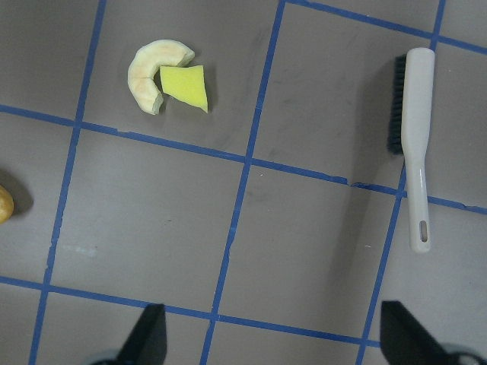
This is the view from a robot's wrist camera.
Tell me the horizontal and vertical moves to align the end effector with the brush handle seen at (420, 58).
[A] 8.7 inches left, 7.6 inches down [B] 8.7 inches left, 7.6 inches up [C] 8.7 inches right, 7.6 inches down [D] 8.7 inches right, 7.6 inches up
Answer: [D] 8.7 inches right, 7.6 inches up
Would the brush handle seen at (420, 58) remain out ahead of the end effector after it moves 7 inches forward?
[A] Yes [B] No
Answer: [A] Yes
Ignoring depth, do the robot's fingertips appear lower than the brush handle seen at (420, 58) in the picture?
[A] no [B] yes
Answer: [B] yes
